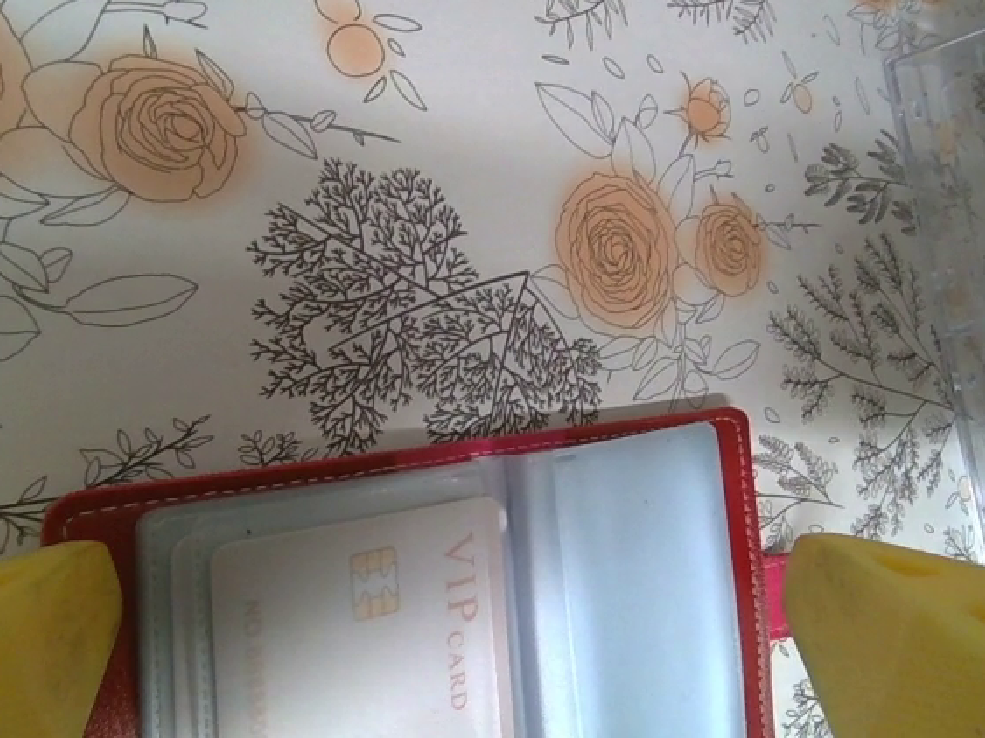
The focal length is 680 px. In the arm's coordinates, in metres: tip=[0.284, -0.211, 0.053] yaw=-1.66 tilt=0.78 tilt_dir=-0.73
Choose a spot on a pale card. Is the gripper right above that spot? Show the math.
Pale card: pixel (357, 625)
Going straight down, the gripper lands at: (365, 538)
Offset right in the picture ≈ -0.002 m
Offset up in the picture ≈ -0.014 m
Picture right, in the arm's axes = (cos(yaw), sin(yaw)) = (cos(-1.66), sin(-1.66)) = (-0.089, -0.996)
Picture up, in the arm's axes = (-sin(yaw), cos(yaw)) = (0.996, -0.089)
Move = offset right × picture right + offset up × picture up = -0.002 × (-0.089, -0.996) + (-0.014) × (0.996, -0.089) = (-0.014, 0.003) m
New position = tip + move = (0.284, -0.211) + (-0.014, 0.003) = (0.270, -0.208) m
Length of the move = √((-0.014)² + 0.003²) = 0.014 m
Lined up (within 0.02 m)? 0.014 < 0.02, so yes
